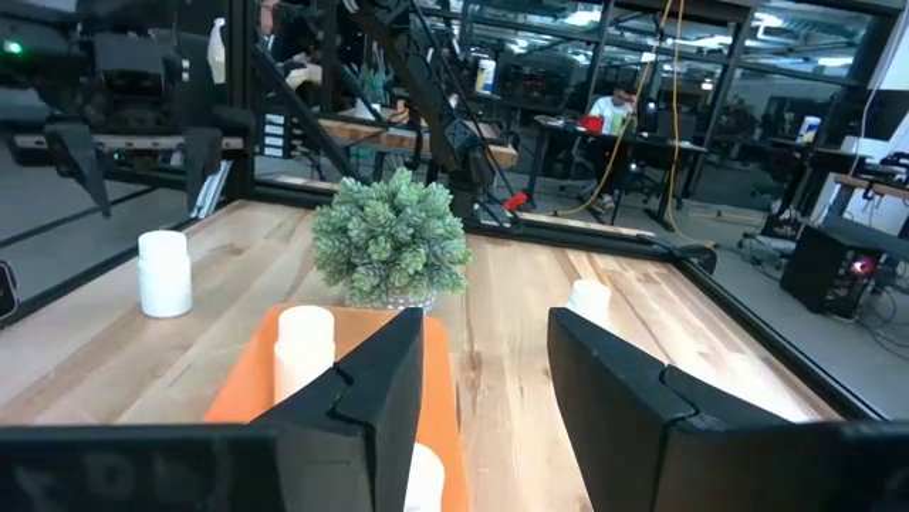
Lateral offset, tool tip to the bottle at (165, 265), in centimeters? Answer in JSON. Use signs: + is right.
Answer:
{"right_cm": -25.6}
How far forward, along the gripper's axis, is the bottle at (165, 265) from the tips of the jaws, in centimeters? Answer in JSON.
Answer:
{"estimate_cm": 26.9}
